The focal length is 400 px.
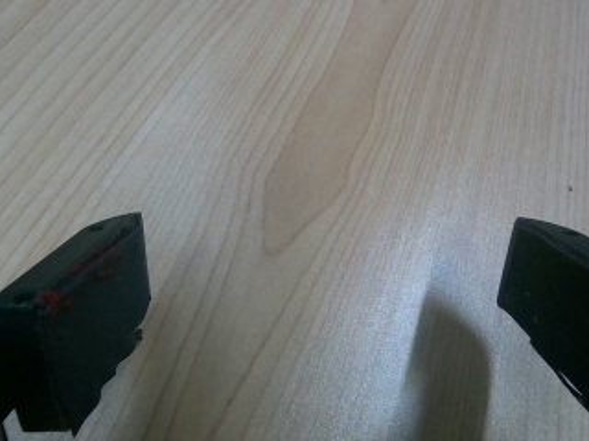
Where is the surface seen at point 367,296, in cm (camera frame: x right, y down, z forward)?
(1.9, 2.0, 10.5)

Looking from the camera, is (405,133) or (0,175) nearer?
(0,175)

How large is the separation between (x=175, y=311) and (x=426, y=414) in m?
0.07

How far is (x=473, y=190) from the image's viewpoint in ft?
0.41

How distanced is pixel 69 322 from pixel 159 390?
0.123 feet

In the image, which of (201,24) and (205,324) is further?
(201,24)

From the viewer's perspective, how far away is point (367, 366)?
97 millimetres

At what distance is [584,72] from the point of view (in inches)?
6.16

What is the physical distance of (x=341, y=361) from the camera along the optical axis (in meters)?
0.10

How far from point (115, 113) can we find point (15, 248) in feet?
0.17

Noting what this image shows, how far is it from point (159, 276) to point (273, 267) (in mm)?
30

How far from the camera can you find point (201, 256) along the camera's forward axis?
4.20 inches

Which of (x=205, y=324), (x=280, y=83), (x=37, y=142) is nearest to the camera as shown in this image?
(x=205, y=324)

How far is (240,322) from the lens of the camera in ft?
0.33

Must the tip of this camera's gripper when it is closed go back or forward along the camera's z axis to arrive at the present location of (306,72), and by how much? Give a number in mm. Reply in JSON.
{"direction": "forward", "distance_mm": 31}

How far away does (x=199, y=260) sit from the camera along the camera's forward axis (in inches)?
4.18

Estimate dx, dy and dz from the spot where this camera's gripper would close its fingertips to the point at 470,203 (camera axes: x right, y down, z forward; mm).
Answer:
(46, -12, 10)

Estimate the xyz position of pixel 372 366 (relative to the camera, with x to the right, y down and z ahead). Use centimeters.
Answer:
(1.9, 3.6, 9.7)

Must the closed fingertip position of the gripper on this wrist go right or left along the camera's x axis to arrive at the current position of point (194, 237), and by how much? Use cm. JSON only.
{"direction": "left", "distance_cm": 3.6}

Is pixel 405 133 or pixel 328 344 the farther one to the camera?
pixel 405 133

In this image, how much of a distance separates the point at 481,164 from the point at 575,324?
71 mm

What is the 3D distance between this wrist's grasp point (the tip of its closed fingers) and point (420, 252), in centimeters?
2.7

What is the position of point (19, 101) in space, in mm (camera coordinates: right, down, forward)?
(-89, -38, 126)

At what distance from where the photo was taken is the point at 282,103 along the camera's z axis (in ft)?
0.45

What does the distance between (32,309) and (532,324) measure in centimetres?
8.9

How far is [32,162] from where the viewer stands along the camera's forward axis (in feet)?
0.38

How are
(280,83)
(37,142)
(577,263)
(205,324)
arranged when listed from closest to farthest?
1. (577,263)
2. (205,324)
3. (37,142)
4. (280,83)
